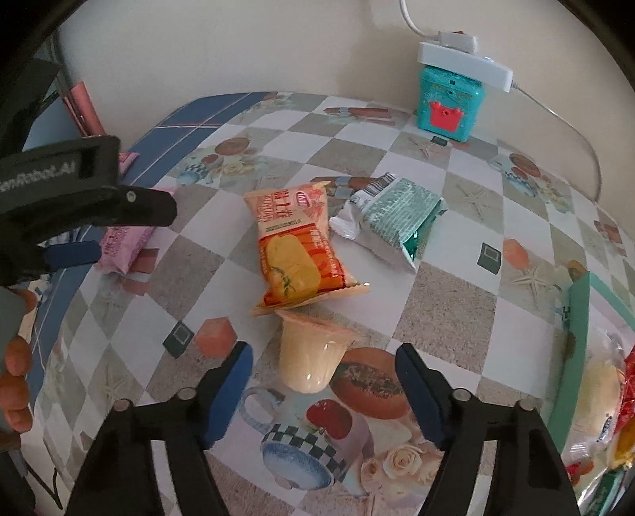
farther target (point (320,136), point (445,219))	Point (320,136)
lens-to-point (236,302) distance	16.1 cm
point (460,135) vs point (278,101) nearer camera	Point (460,135)
